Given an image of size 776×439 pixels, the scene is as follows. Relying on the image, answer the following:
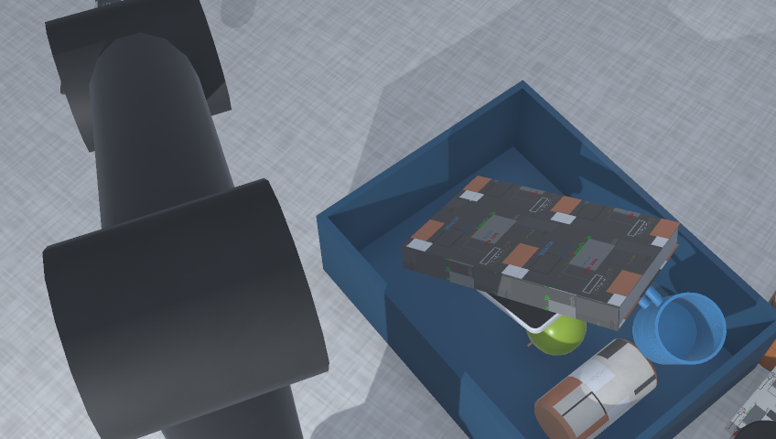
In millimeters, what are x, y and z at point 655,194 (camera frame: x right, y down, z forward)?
(328, -31, 1276)

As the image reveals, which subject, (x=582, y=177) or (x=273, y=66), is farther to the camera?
(x=273, y=66)

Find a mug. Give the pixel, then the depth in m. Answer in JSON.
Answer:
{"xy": [678, 328], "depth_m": 1.091}

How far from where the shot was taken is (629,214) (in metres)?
1.09

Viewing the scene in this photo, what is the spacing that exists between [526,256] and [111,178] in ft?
1.89

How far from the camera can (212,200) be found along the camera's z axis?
0.46 m

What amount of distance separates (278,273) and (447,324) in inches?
29.96

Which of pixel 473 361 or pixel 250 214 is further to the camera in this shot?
pixel 473 361

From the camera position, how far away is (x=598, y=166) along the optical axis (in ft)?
3.85

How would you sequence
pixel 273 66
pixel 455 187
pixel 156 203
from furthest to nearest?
pixel 273 66, pixel 455 187, pixel 156 203

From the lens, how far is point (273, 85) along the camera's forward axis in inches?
54.02

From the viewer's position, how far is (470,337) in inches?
46.28

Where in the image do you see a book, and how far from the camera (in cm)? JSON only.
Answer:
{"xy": [544, 250], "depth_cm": 104.2}

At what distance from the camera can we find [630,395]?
1081mm

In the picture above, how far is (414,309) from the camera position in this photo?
47.02 inches

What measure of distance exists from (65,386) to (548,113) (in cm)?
62.4

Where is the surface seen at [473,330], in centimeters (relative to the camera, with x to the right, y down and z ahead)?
(9.7, 12.6, 118.0)

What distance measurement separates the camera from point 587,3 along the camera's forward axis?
4.730 feet

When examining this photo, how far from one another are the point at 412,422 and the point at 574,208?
0.948 feet
